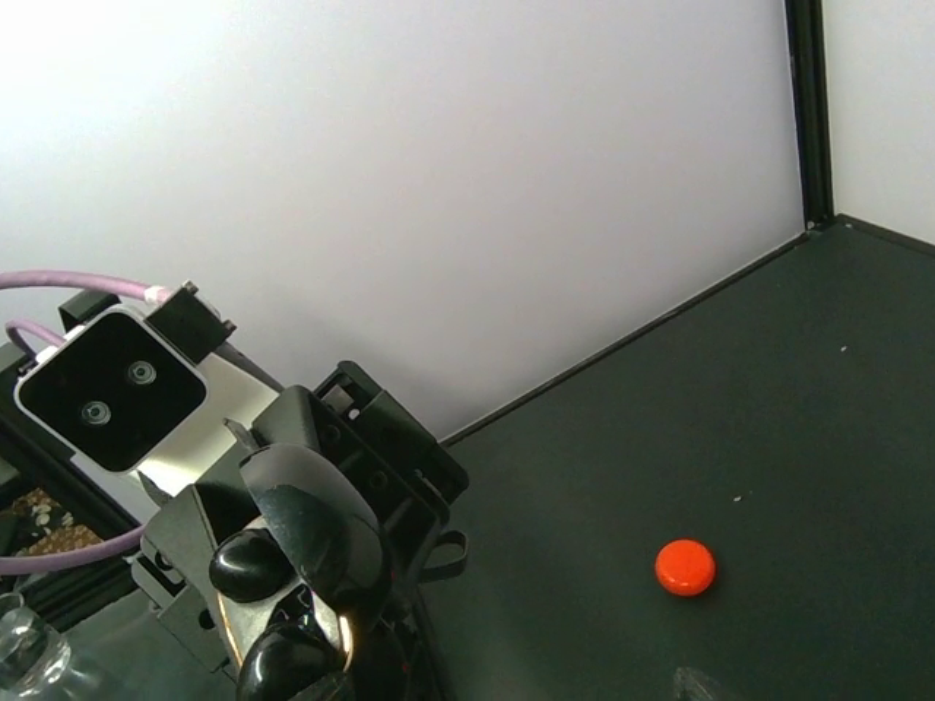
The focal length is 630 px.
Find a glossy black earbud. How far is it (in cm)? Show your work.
Pixel: (250, 568)
Opposite edges: (227, 539), (267, 596)
Span in pixels = sqrt((267 - 227)**2 + (596 - 539)**2) = 70 px
Actual span ~ 1.5 cm
Distance from the camera = focal length * actual span / span in pixels = 630 * 1.5 / 70 = 13.5 cm
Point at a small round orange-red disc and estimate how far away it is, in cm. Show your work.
Pixel: (685, 565)
Opposite edges: (665, 547), (705, 588)
Span in pixels = sqrt((705 - 665)**2 + (588 - 547)**2) = 57 px
Actual span ~ 4.5 cm
Distance from the camera = focal length * actual span / span in pixels = 630 * 4.5 / 57 = 49.7 cm
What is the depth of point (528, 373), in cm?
87.0
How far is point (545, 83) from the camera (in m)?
0.690
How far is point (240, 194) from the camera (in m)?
0.630
